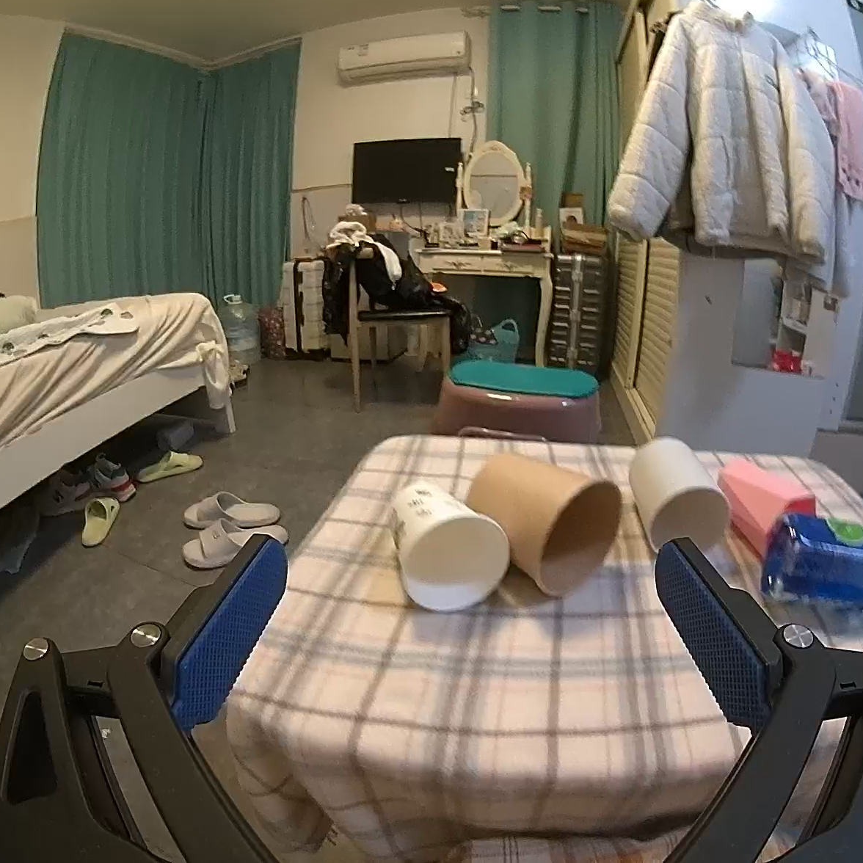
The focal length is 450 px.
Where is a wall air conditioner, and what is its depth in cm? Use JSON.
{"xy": [411, 56], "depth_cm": 222.7}
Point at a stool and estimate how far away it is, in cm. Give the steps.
Pixel: (553, 403)
Edge pixels: (440, 396), (599, 405)
Apparent size = √((599 − 440)² + (405 − 396)²) = 159 px
Real size ≈ 31.7 cm
Distance from the camera = focal length × real size ÷ apparent size = 450 × 31.7 ÷ 159 = 89.7 cm
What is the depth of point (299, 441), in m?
1.697
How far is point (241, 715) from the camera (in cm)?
18.7
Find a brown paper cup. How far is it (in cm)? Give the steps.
Pixel: (582, 513)
Edge pixels: (525, 572), (555, 467)
Apparent size = √((555 − 525)² + (572 − 467)²) = 109 px
Real size ≈ 7.2 cm
Distance from the camera = focal length × real size ÷ apparent size = 450 × 7.2 ÷ 109 = 29.7 cm
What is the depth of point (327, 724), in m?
0.189
